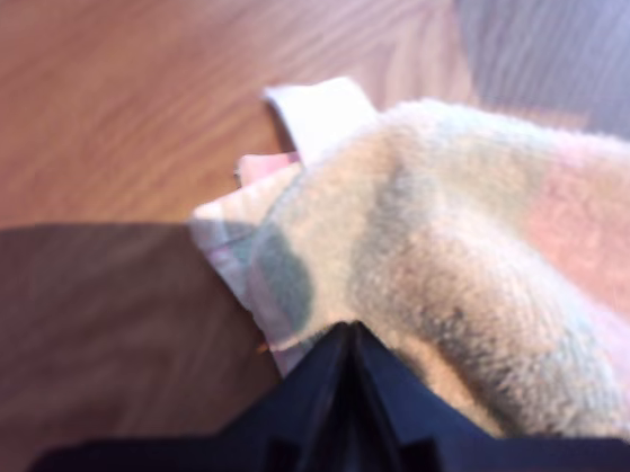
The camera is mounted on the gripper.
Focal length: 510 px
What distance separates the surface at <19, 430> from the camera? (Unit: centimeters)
12.5
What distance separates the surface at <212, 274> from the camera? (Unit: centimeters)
14.5
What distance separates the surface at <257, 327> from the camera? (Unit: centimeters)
14.1
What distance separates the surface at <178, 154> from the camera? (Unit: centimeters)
15.8
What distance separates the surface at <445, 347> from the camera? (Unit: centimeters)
13.0
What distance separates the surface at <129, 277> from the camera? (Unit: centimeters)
14.2
